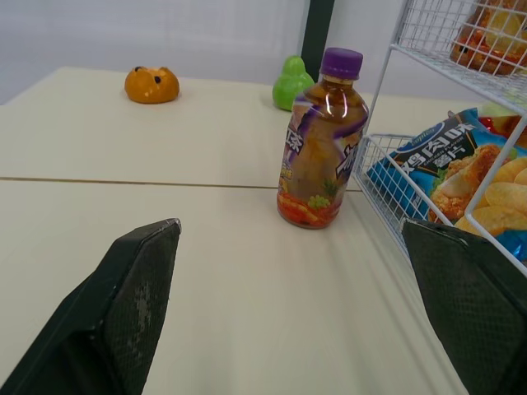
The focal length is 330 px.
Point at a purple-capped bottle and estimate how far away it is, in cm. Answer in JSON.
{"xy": [330, 111], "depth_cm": 24.5}
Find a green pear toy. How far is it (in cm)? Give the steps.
Pixel: (293, 81)
Edges: (273, 101), (304, 66)
Size in pixels = √((304 - 273)² + (101 - 66)²) = 47 px
True size ≈ 7.5 cm
Depth = focal length · true size / size in pixels = 330 · 7.5 / 47 = 52.7 cm
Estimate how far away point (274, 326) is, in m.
0.22
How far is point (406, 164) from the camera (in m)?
0.31
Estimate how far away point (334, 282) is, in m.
0.26
